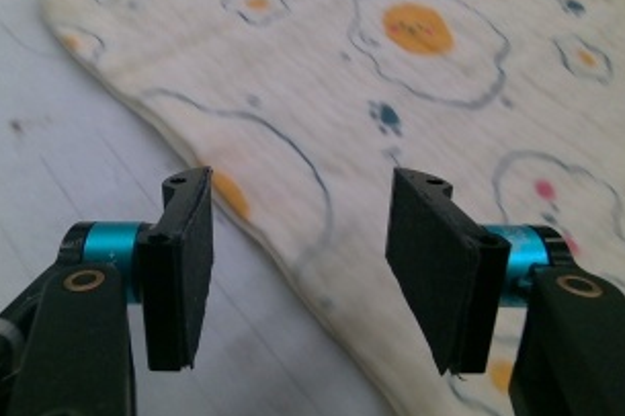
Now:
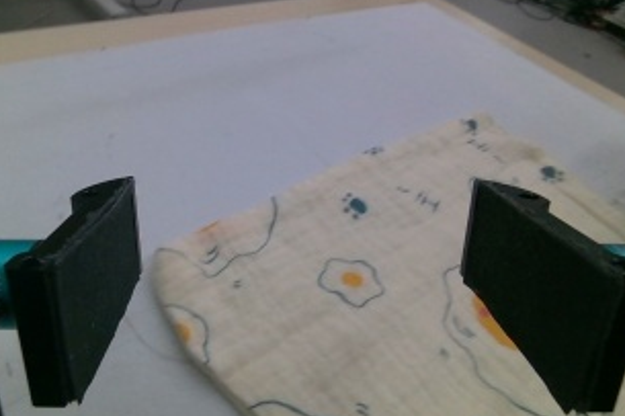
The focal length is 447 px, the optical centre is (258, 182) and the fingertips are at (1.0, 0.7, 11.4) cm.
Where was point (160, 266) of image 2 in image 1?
out of view
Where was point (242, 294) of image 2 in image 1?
[137, 11]
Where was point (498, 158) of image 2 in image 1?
out of view
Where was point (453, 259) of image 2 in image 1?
out of view
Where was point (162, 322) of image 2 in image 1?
[47, 35]
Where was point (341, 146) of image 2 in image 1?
out of view
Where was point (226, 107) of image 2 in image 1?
out of view
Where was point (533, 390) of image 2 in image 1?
[435, 82]
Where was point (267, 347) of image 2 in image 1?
[160, 53]
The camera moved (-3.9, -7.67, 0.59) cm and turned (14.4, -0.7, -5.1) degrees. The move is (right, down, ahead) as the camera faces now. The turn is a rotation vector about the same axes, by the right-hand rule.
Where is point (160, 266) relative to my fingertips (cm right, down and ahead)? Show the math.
Same point in image 1: out of view, so can't triangulate
Estimated depth ≈ 19.9 cm
Right of the camera = (x − centre x) × depth ÷ focal length = (160 − 258) × 19.9 ÷ 447 = -4.4 cm
Down from the camera = (y − centre y) × depth ÷ focal length = (266 − 182) × 19.9 ÷ 447 = 3.7 cm
From the fingertips = (right, down, depth) − fingertips = (-4.4, 3.7, 19.9) − (1.0, 0.7, 11.4) = (-5.4, 3.0, 8.5) cm
If I closed now, would that point be between the fingertips? no
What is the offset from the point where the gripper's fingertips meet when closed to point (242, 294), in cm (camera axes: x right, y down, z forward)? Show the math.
Same point in image 1: (137, 11)
Lens distortion: small
Corrected for the turn = (137, 11) rotated by (-14.4, 0.7, 5.1) degrees = (160, 122)
Parallax in y = 122 − 294 = -172 px
Pixels from centre = 122 − 182 = -60 px
Depth = (focal length × move down − pixels from centre × move ahead) ÷ parallax = (447 × (-7.67) − (-60) × 0.59) ÷ (-172) = (-3428.49 − (-35.4)) ÷ (-172) = -3393.09 ÷ (-172) = 19.7 cm
Right of the camera = (x − centre x) × depth ÷ focal length = (242 − 258) × 19.7 ÷ 447 = -0.7 cm
Down from the camera = (y − centre y) × depth ÷ focal length = (294 − 182) × 19.7 ÷ 447 = 4.9 cm
From the fingertips = (right, down, depth) − fingertips = (-0.7, 4.9, 19.7) − (1.0, 0.7, 11.4) = (-1.7, 4.2, 8.3) cm
If I closed now, would that point be between the fingertips? no
